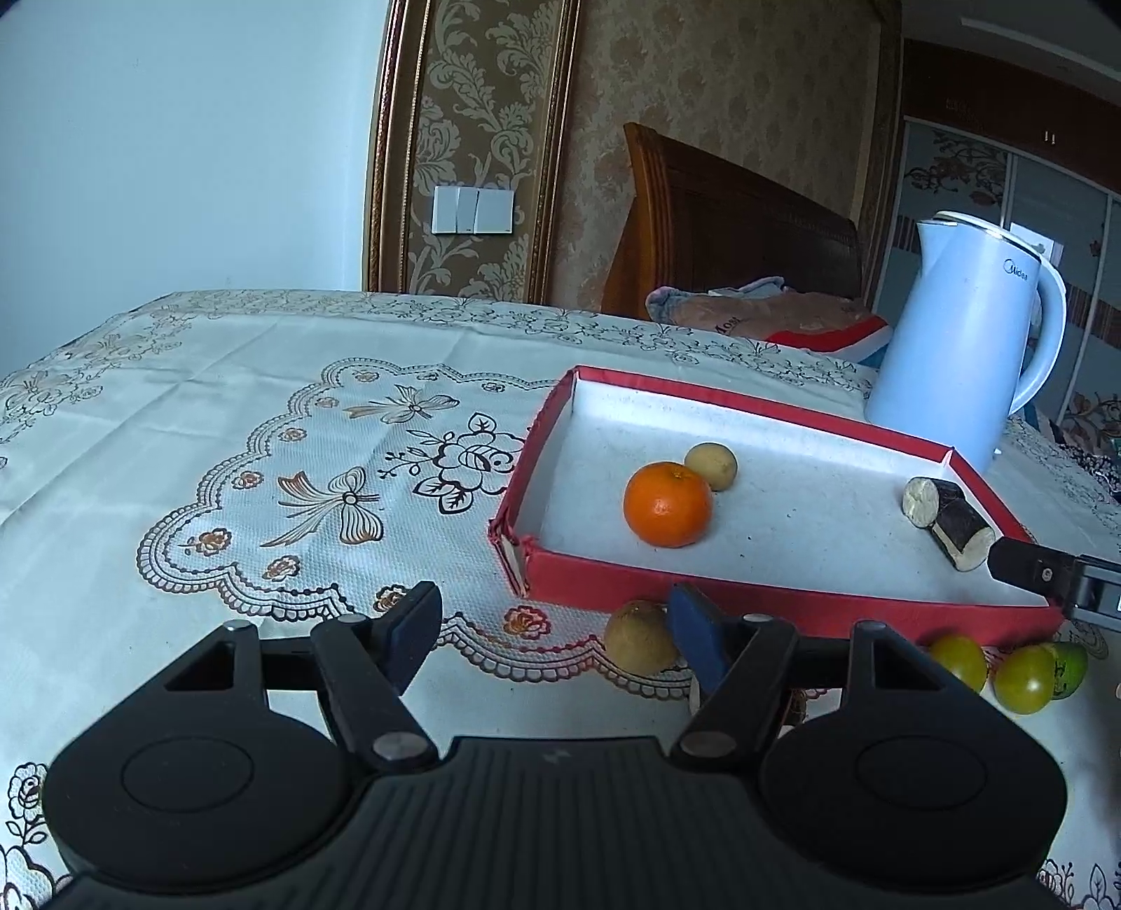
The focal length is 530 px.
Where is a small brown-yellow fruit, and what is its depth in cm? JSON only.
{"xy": [710, 459], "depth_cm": 29.0}
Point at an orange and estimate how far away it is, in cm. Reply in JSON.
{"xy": [667, 500], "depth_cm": 23.4}
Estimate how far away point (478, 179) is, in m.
0.873
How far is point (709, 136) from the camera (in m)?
1.288
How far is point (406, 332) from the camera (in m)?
0.485
